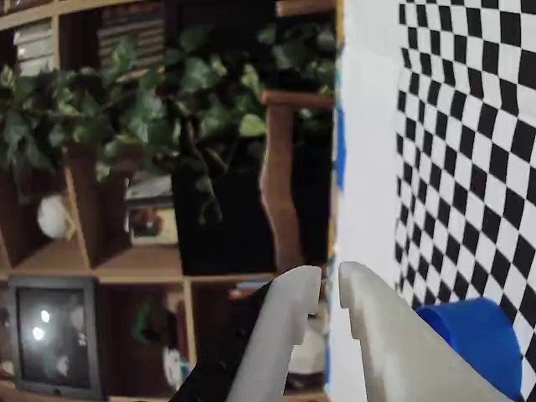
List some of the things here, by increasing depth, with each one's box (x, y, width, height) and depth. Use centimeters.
blue plastic cup: [416, 298, 106, 102]; 23.2 cm
wooden chair: [260, 90, 74, 182]; 88.1 cm
green leafy plant: [0, 23, 335, 198]; 105.3 cm
stack of books: [13, 20, 41, 55]; 122.9 cm
stack of books: [97, 2, 67, 68]; 127.1 cm
stack of books: [125, 172, 53, 74]; 136.2 cm
black framed monitor: [8, 276, 96, 123]; 136.6 cm
wooden shelf: [0, 243, 9, 38]; 141.3 cm
wooden shelf: [185, 273, 91, 10]; 142.4 cm
white round ornament: [38, 194, 34, 45]; 146.4 cm
wooden shelf: [93, 246, 90, 38]; 148.0 cm
wooden shelf: [10, 239, 80, 37]; 149.9 cm

